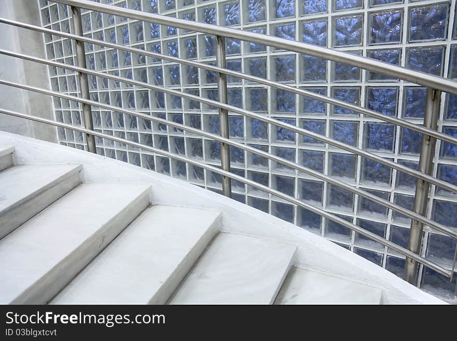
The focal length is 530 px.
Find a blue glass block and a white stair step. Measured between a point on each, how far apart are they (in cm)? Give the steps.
Blue glass block: pixel (428, 22), depth ≈ 267.9 cm
White stair step: pixel (144, 258), depth ≈ 198.8 cm
Difference across the image ≈ 172.5 cm
Depth difference = 267.9 - 198.8 = 69.1 cm
Straight-line distance = √(difference across the image² + depth difference²) = √(172.5² + 69.1²) = 185.8 cm
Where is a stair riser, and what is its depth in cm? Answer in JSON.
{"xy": [81, 256], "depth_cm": 193.8}
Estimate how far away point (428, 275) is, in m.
3.110
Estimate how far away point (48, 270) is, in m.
1.786
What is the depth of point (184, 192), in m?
2.357
